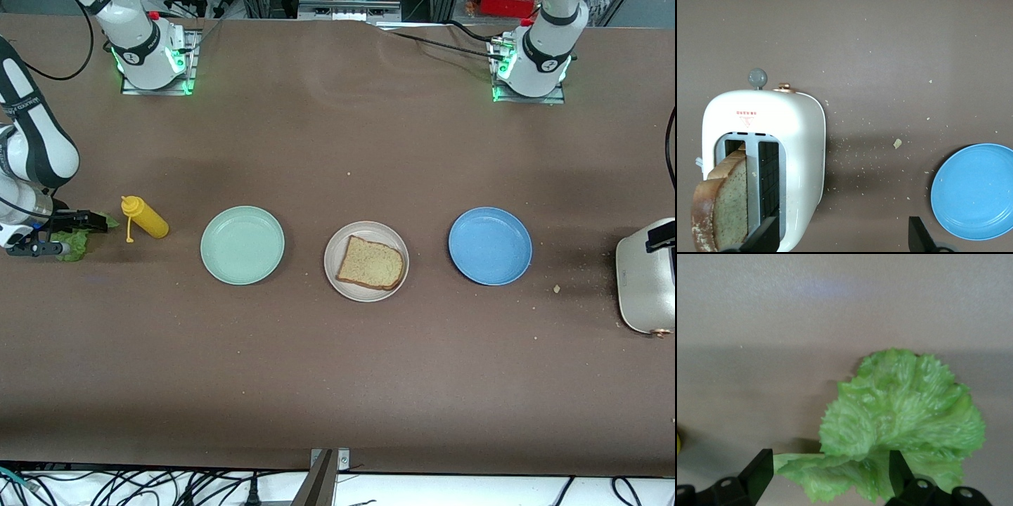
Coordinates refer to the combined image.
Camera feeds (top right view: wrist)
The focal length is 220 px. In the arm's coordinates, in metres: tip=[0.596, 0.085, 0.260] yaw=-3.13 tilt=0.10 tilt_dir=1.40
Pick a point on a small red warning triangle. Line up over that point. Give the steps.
Small red warning triangle: at (746, 119)
Spot straight below the gripper: (855, 145)
Gap right in the image ≈ -0.121 m
Gap up in the image ≈ 0.068 m
Image right, in the arm's axes = (cos(yaw), sin(yaw)) = (cos(-3.13), sin(-3.13)) = (-1.000, -0.012)
Image up, in the arm's axes = (-sin(yaw), cos(yaw)) = (0.012, -1.000)
Move = gap right × image right + gap up × image up = -0.121 × (-1.000, -0.012) + 0.068 × (0.012, -1.000) = (0.122, -0.067) m
Goal = tip + move = (0.596, 0.085) + (0.122, -0.067) = (0.718, 0.018) m
Distance to move = √(0.122² + (-0.067)²) = 0.139 m
Lined up before moving (within 0.02 m)? 0.139 ≥ 0.02, so no
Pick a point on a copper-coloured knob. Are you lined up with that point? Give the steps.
Copper-coloured knob: at (784, 86)
Spot straight below the gripper: (855, 145)
Gap right in the image ≈ -0.113 m
Gap up in the image ≈ 0.111 m
Image right, in the arm's axes = (cos(yaw), sin(yaw)) = (cos(-3.13), sin(-3.13)) = (-1.000, -0.012)
Image up, in the arm's axes = (-sin(yaw), cos(yaw)) = (0.012, -1.000)
Move = gap right × image right + gap up × image up = -0.113 × (-1.000, -0.012) + 0.111 × (0.012, -1.000) = (0.114, -0.110) m
Goal = tip + move = (0.596, 0.085) + (0.114, -0.110) = (0.710, -0.025) m
Distance to move = √(0.114² + (-0.110)²) = 0.158 m
Lined up (within 0.02 m)? 0.158 ≥ 0.02, so no
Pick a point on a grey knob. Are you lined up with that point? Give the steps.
Grey knob: at (757, 77)
Spot straight below the gripper: (855, 145)
Gap right in the image ≈ -0.114 m
Gap up in the image ≈ 0.118 m
Image right, in the arm's axes = (cos(yaw), sin(yaw)) = (cos(-3.13), sin(-3.13)) = (-1.000, -0.012)
Image up, in the arm's axes = (-sin(yaw), cos(yaw)) = (0.012, -1.000)
Move = gap right × image right + gap up × image up = -0.114 × (-1.000, -0.012) + 0.118 × (0.012, -1.000) = (0.115, -0.117) m
Goal = tip + move = (0.596, 0.085) + (0.115, -0.117) = (0.711, -0.032) m
Distance to move = √(0.115² + (-0.117)²) = 0.164 m
Lined up (within 0.02 m)? 0.164 ≥ 0.02, so no
